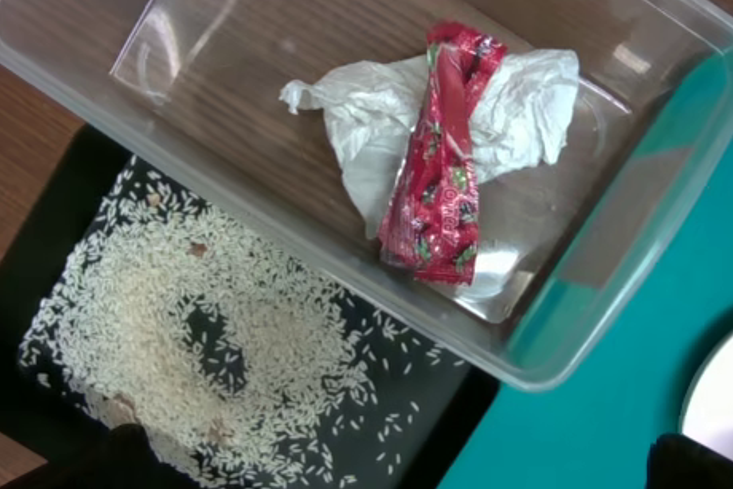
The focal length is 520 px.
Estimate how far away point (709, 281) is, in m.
0.320
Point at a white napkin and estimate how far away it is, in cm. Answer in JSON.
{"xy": [356, 117], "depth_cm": 26.5}
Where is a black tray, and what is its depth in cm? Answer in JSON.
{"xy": [3, 349], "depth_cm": 31.1}
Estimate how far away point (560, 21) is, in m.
0.284
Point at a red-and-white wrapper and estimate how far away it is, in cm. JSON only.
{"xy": [442, 160], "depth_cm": 25.8}
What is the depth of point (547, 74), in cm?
26.8
